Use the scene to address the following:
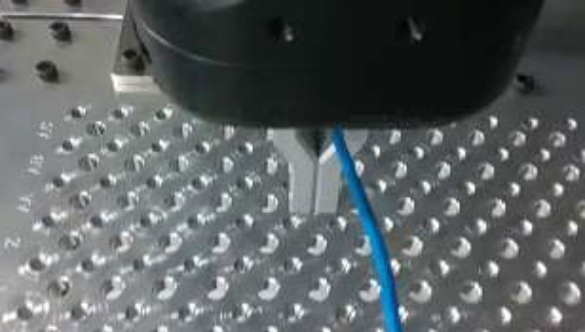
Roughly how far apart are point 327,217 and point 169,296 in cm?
7.4

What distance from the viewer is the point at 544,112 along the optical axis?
11.62 inches

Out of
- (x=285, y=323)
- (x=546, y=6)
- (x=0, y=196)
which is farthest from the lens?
(x=546, y=6)

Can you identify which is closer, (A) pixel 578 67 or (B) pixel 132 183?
(B) pixel 132 183

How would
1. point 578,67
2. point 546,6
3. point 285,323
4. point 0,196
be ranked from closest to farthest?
point 285,323
point 0,196
point 578,67
point 546,6

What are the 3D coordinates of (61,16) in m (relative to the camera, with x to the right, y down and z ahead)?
(-0.128, -0.083, 0.317)

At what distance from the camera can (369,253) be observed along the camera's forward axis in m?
0.24

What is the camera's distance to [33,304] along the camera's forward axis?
215mm

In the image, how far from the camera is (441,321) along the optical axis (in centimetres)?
22.3

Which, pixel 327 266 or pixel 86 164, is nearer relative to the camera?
pixel 327 266

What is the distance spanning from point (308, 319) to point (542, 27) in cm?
22.7

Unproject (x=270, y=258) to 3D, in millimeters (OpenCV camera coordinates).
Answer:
(-9, 38, 234)

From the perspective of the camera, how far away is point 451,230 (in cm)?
24.9

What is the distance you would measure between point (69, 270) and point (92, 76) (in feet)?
0.36

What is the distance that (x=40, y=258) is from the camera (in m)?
0.23

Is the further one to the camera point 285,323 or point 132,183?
point 132,183

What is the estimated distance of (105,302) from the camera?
0.22 meters

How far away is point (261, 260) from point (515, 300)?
0.333ft

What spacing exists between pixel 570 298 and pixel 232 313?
5.26 inches

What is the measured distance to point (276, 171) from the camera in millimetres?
261

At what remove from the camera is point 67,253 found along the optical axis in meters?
0.23

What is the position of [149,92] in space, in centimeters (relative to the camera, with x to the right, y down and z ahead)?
(-7.1, -3.7, 28.5)

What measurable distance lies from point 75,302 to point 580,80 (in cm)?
27.1
